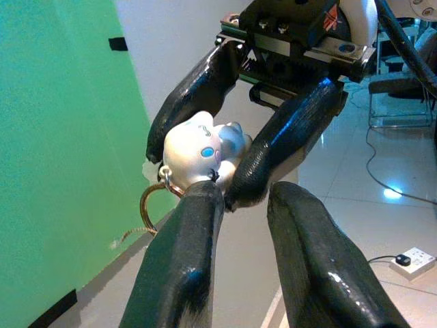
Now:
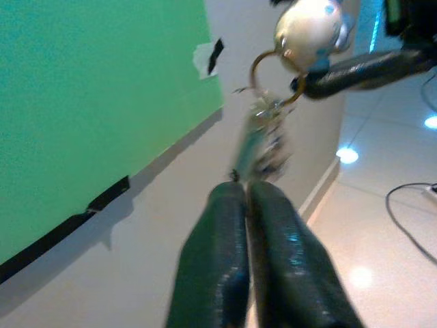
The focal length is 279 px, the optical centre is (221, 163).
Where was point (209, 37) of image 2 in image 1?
hidden
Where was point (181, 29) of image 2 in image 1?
[129, 146]
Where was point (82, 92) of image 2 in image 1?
[30, 211]
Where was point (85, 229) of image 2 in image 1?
out of view
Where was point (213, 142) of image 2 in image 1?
hidden
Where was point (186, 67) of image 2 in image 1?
[134, 177]
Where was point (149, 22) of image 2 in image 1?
[98, 144]
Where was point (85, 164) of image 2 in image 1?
[27, 281]
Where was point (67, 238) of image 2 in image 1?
out of view
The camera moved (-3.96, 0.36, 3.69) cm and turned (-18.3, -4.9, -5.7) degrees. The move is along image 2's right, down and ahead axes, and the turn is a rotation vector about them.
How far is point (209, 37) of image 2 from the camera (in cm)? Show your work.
Match in image 1: hidden, so can't triangulate
Estimated depth ≈ 37.5 cm
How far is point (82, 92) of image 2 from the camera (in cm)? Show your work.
Match in image 1: (30, 211)
Lens distortion: small
Corrected for the turn = (30, 211) rotated by (18.3, 4.9, 5.7) degrees = (63, 104)
Parallax in x = 63 − 82 = -19 px
Pixels from centre = 63 − 221 = -158 px
Depth = (focal length × move right − pixels from centre × move ahead) ÷ parallax = (279 × (-3.96) − (-158) × 3.69) ÷ (-19) = (-1104.84 − (-583.02)) ÷ (-19) = -521.82 ÷ (-19) = 27.5 cm
